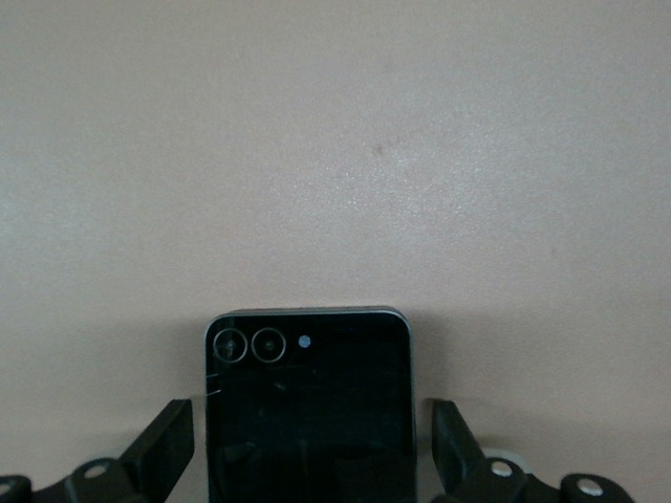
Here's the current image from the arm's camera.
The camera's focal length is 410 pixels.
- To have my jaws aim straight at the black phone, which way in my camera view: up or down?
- Up.
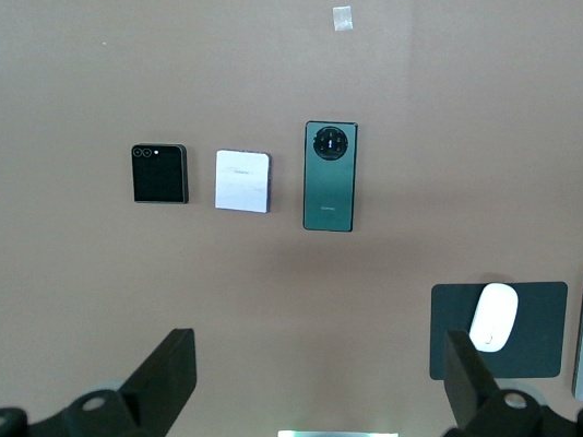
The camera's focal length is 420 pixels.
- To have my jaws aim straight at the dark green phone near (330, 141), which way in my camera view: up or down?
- Up.
